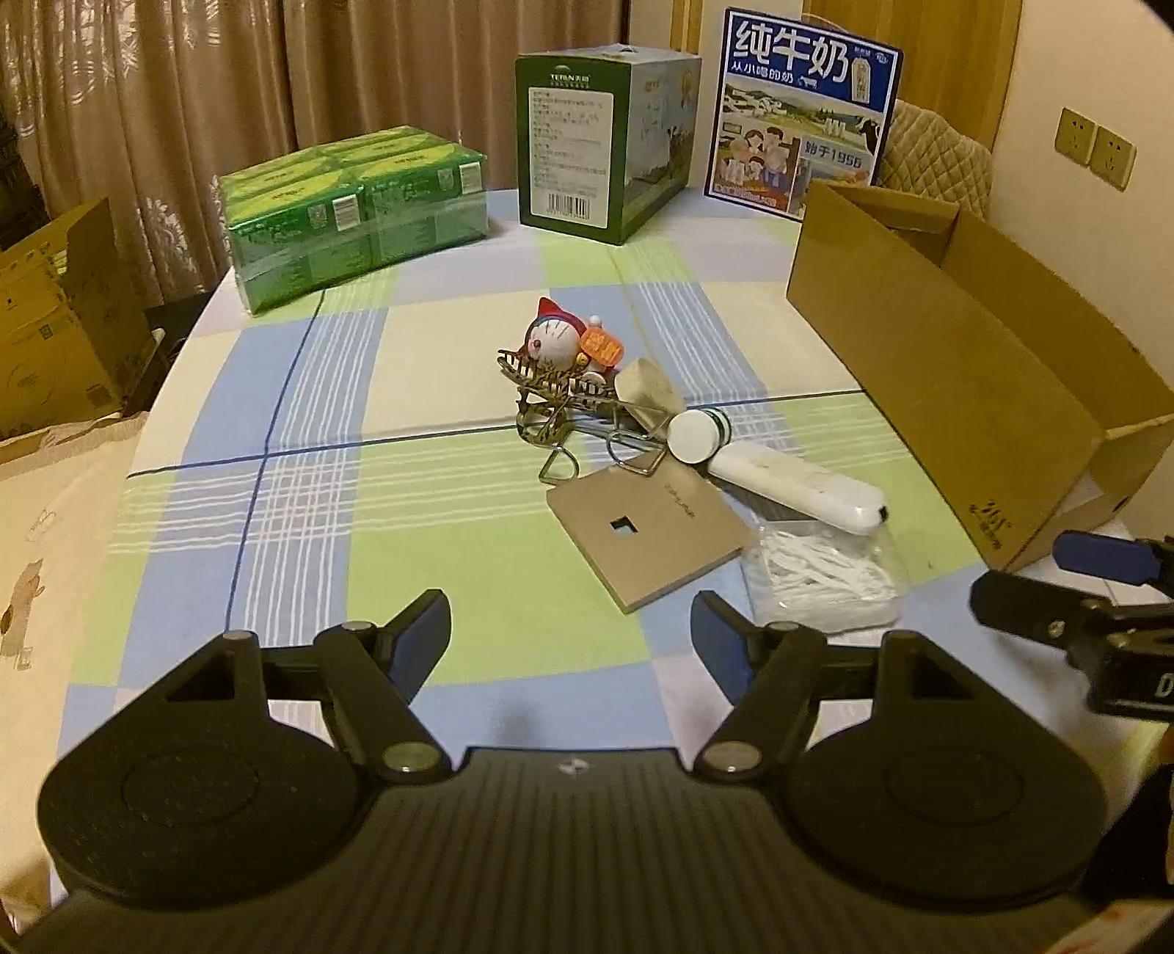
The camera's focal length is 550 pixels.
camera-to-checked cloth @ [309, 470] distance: 326mm
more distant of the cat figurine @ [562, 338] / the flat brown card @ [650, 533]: the cat figurine
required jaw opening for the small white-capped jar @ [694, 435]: 40mm
